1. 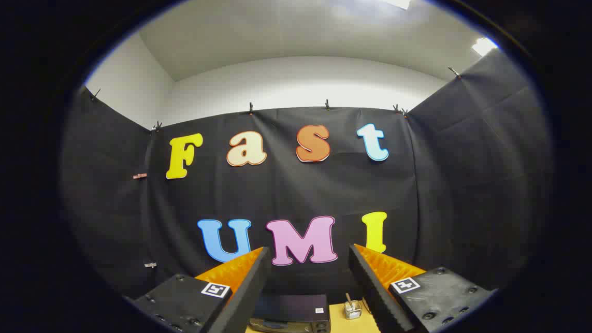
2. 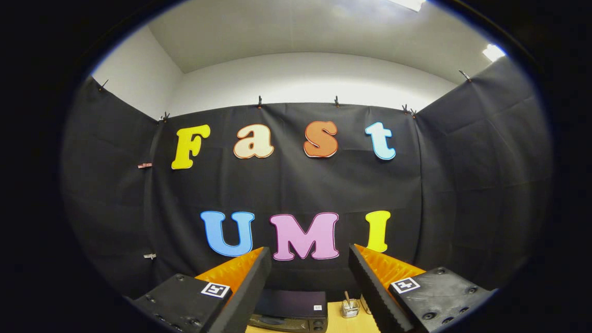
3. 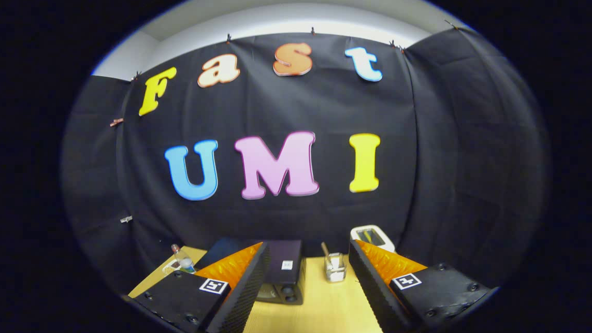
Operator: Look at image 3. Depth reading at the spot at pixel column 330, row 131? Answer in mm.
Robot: 730
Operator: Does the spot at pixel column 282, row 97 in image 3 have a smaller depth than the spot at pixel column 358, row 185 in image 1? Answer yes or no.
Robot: yes
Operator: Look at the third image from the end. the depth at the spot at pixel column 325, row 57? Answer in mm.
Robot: 1548
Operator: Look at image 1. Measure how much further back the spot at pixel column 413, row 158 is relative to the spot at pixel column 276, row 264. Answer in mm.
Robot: 154
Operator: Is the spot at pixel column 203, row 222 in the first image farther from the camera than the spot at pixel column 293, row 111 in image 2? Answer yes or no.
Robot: no
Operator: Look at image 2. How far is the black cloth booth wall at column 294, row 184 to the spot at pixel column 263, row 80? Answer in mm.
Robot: 1190
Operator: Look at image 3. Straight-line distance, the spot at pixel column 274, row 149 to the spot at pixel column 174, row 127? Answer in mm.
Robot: 600
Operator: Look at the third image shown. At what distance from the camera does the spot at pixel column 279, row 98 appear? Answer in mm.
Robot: 708
